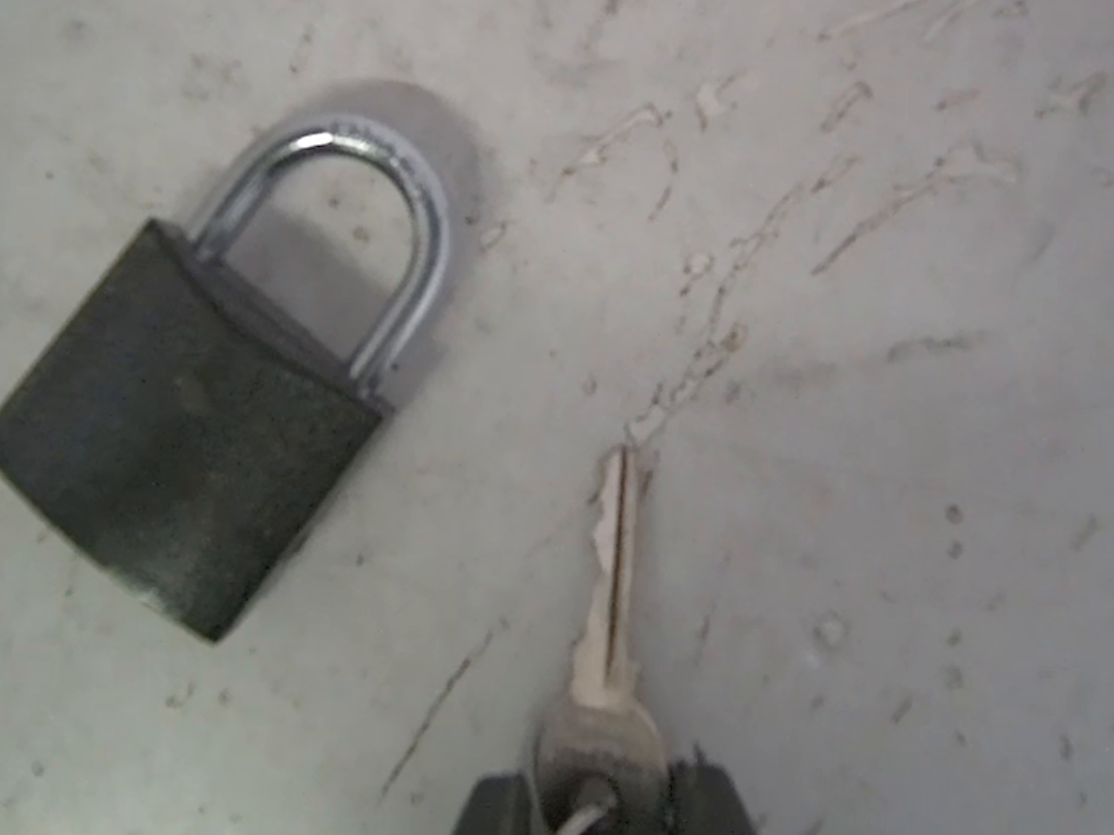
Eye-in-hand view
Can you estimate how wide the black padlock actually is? 31 millimetres.
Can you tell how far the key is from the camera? 97 millimetres.
